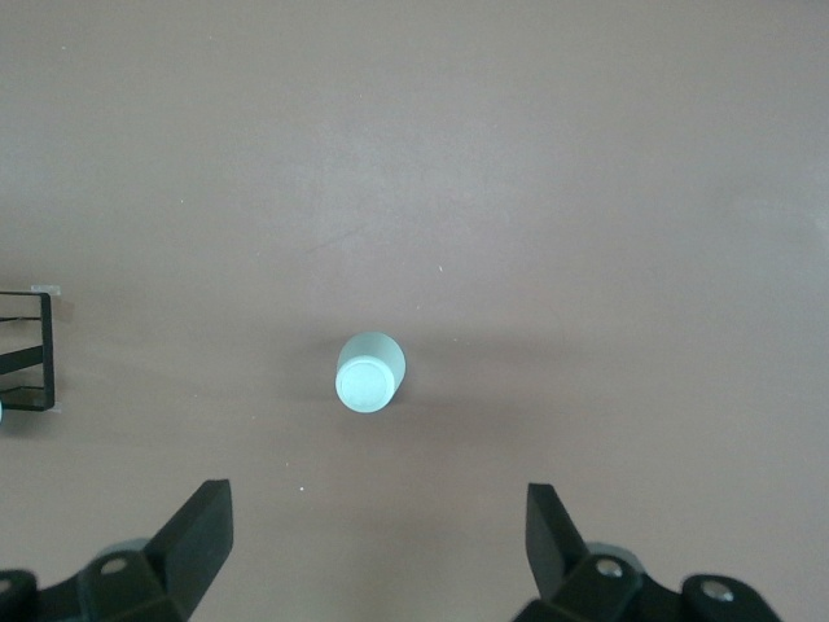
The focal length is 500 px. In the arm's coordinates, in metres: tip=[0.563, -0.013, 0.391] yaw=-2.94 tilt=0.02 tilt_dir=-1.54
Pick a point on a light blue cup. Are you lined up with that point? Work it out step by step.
Light blue cup: at (372, 362)
Going straight down, the gripper lands at: (403, 332)
Error right in the picture ≈ -0.029 m
Error up in the picture ≈ -0.016 m
Picture right, in the arm's axes = (cos(yaw), sin(yaw)) = (cos(-2.94), sin(-2.94)) = (-0.980, -0.200)
Picture up, in the arm's axes = (-sin(yaw), cos(yaw)) = (0.200, -0.980)
Move = error right × picture right + error up × picture up = -0.029 × (-0.980, -0.200) + (-0.016) × (0.200, -0.980) = (0.025, 0.021) m
New position = tip + move = (0.563, -0.013) + (0.025, 0.021) = (0.588, 0.008) m
Length of the move = √(0.025² + 0.021²) = 0.033 m
Lined up (within 0.02 m)? 0.033 ≥ 0.02, so no
